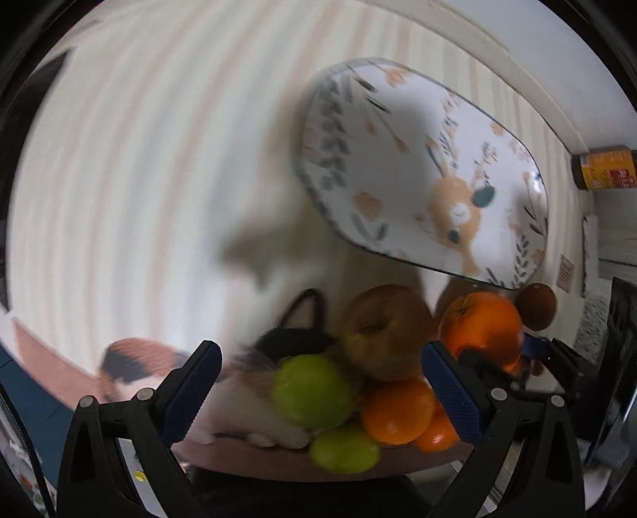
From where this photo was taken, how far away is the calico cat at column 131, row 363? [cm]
Around 15.3 cm
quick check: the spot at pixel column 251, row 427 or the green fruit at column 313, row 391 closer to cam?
The green fruit at column 313, row 391
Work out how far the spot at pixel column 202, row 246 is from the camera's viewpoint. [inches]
Around 6.0 in
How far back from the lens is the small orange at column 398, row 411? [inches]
Around 5.9 in
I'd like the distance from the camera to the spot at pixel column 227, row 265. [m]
Around 0.159 m
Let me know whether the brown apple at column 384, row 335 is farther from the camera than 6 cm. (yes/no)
Yes
